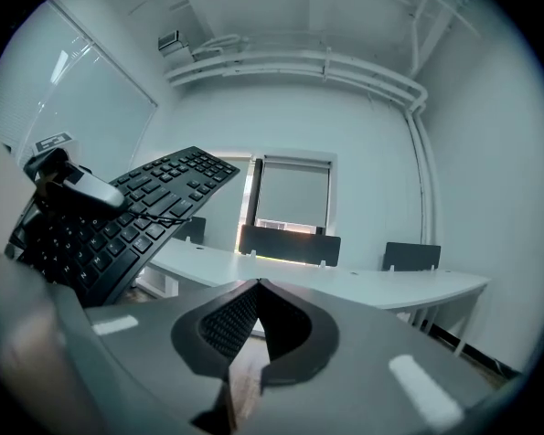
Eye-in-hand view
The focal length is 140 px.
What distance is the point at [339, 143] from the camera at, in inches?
46.5
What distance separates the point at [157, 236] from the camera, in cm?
12.3
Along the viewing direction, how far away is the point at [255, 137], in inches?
49.2
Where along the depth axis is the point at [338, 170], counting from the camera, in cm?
115.5
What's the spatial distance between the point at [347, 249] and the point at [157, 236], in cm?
126.1
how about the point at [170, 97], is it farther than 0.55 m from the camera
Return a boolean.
True
